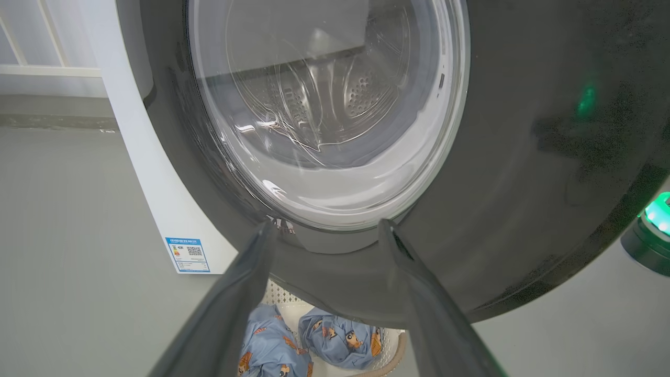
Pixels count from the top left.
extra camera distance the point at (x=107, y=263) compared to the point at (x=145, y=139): 7.8 in
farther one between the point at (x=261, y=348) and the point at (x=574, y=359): the point at (x=574, y=359)
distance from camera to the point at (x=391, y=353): 15.0 in
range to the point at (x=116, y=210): 27.5 in
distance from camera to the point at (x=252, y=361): 14.1 in
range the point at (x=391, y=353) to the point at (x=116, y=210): 31.0 in
